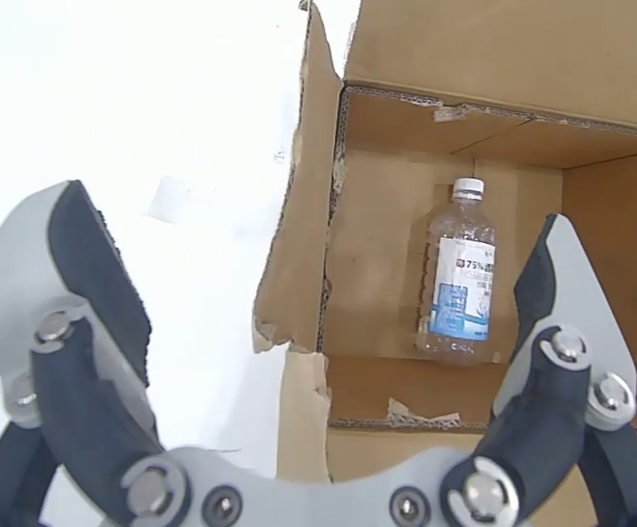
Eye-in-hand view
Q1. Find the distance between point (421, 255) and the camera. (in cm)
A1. roughly 47.2 cm

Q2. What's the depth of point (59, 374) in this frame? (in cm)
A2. roughly 7.6 cm

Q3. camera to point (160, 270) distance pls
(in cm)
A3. roughly 43.9 cm

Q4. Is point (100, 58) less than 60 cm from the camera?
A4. yep

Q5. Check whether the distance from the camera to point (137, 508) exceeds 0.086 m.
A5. nope

